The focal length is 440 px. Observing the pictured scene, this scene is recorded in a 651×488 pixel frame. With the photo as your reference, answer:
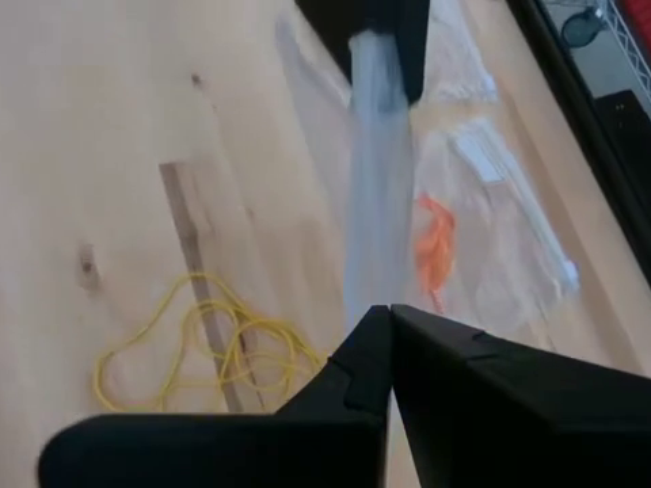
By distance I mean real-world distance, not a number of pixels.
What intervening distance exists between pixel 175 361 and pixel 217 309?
0.117 feet

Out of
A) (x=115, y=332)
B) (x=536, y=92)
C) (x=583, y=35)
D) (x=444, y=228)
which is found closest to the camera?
(x=115, y=332)

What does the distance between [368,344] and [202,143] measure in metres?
0.245

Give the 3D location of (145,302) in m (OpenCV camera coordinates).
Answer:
(-0.100, 0.033, 0.248)

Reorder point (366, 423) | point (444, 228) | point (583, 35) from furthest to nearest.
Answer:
point (583, 35)
point (444, 228)
point (366, 423)

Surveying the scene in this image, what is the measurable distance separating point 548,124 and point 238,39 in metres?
0.279

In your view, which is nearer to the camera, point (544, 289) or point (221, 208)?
point (221, 208)

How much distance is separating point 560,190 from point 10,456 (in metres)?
0.412

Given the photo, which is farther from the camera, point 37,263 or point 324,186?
point 324,186

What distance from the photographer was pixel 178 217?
0.269m

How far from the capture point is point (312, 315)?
27.2 cm

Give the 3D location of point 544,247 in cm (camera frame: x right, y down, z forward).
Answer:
(17.6, 0.3, 34.2)

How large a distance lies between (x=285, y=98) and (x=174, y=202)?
0.112 meters

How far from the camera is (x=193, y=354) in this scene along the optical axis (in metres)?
0.246

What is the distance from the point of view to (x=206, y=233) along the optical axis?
0.270m

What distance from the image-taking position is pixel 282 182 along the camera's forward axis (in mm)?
295

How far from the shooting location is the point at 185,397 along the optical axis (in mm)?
238

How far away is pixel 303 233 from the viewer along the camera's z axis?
28.8cm

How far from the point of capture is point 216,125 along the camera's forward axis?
0.295m

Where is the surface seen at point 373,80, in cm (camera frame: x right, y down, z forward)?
(1.0, -3.3, 8.8)

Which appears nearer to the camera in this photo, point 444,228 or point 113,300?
point 113,300

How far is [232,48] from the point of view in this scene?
31.8cm

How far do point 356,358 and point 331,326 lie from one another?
0.208 meters
